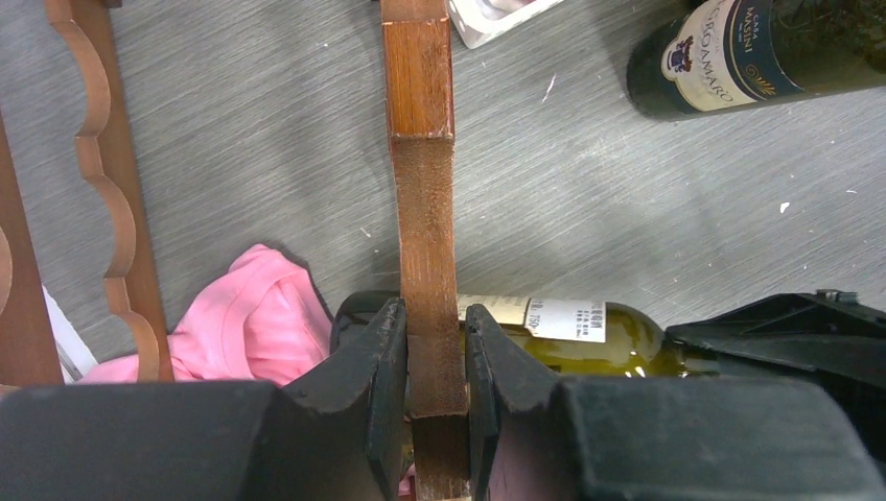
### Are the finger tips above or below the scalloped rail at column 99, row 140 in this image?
Below

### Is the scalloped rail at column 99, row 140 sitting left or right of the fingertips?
Left

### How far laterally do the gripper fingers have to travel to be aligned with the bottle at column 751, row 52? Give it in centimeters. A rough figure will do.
17 cm to the right

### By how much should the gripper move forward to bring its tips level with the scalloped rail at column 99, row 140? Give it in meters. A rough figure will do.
About 0.17 m

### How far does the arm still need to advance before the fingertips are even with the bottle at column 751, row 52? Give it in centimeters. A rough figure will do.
About 15 cm

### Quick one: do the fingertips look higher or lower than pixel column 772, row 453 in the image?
Higher

